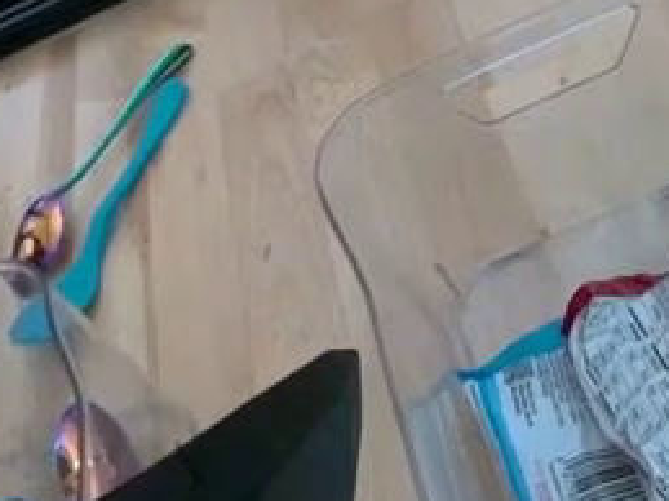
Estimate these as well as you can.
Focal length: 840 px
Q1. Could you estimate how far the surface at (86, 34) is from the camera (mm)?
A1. about 577 mm

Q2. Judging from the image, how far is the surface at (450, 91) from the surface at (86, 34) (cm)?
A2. about 28.1 cm

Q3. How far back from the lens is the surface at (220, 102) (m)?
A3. about 0.485 m

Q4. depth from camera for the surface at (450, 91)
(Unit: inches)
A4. about 16.4 in

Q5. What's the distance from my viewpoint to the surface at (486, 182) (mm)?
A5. about 379 mm

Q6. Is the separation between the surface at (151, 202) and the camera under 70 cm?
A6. yes

